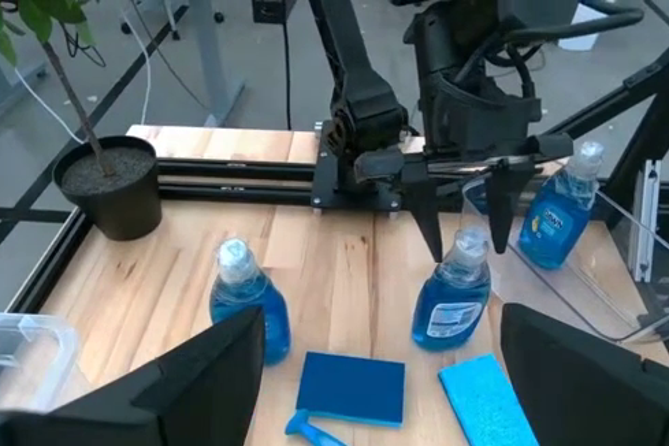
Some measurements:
<question>If the camera image is displayed rotated a half-turn, which side, left or right, would the dark blue rectangular sponge located at (350, 390) be on relative to the light blue sponge located at (478, 389)?</question>
<answer>right</answer>
<question>Turned upside down by a half turn, would the image show the light blue sponge located at (478, 389) in its right half?</question>
<answer>no</answer>
